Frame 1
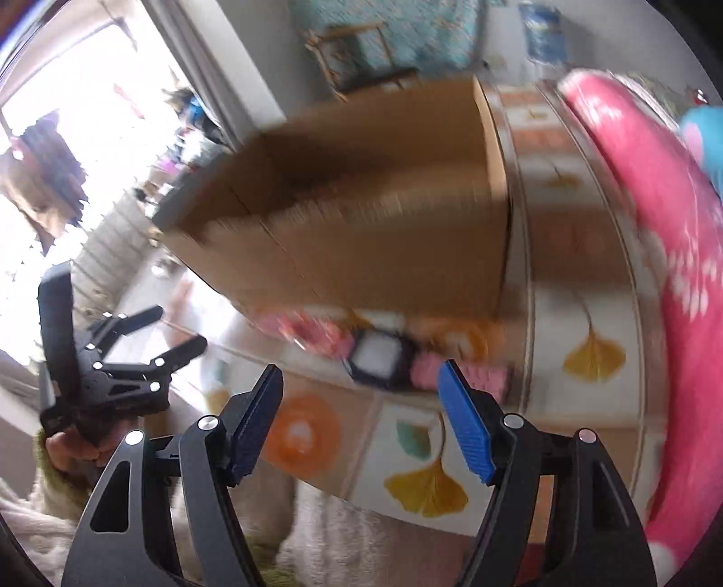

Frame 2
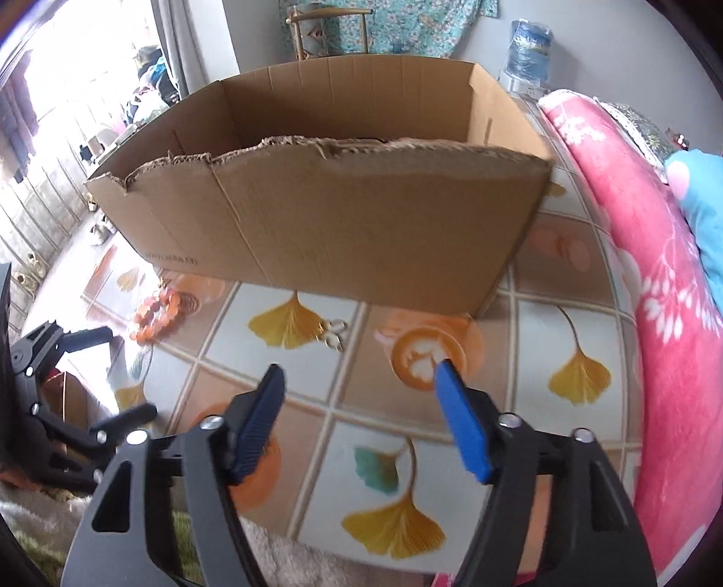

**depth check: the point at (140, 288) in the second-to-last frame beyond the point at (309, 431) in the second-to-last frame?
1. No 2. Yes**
2.

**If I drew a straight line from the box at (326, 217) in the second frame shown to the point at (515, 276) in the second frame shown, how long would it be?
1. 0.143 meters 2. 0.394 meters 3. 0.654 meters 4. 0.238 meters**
1.

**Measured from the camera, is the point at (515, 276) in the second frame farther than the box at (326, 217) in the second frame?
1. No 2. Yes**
2.

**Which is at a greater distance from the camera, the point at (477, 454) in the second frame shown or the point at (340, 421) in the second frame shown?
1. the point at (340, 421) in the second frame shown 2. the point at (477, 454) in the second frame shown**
1.

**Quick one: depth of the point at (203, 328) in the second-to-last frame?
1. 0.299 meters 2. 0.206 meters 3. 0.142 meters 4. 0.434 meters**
1.

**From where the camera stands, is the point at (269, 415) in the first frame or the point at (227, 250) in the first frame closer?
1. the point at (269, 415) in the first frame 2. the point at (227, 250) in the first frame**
1.

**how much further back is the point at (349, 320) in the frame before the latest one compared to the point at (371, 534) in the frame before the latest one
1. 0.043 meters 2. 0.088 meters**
2.

